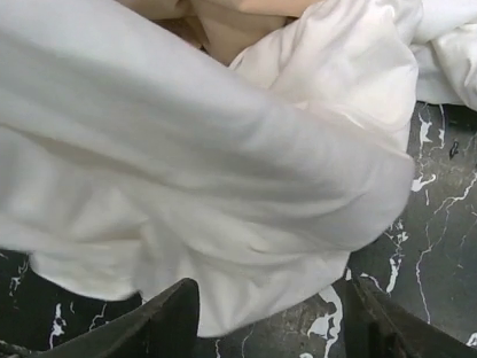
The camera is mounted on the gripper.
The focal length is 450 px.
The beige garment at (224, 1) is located 211 mm from the end effector's fingertips.
